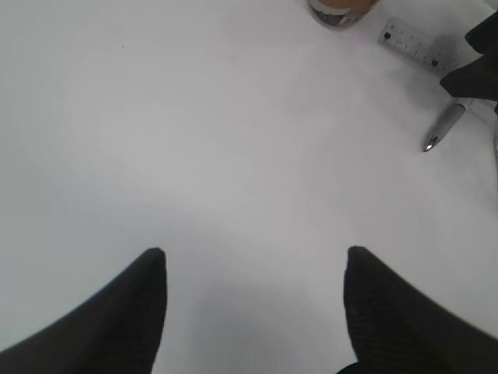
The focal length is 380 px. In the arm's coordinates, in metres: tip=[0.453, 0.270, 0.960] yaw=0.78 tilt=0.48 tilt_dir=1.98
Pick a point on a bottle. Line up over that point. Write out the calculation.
Bottle: at (336, 13)
Going straight down, the gripper lands at: (208, 232)
Gap right in the picture: about 0.098 m
Gap up in the picture: about 0.177 m
Picture right, in the arm's axes = (cos(yaw), sin(yaw)) = (cos(0.78), sin(0.78)) = (0.711, 0.703)
Picture up, in the arm's axes = (-sin(yaw), cos(yaw)) = (-0.703, 0.711)
Move = gap right * picture right + gap up * picture up = 0.098 * (0.711, 0.703) + 0.177 * (-0.703, 0.711) = (-0.055, 0.195) m
Target = tip + move = (0.453, 0.270) + (-0.055, 0.195) = (0.398, 0.465) m
Distance to move = sqrt((-0.055)^2 + 0.195^2) = 0.203 m
Lined up to begin with (within 0.02 m)? 0.203 >= 0.02, so no
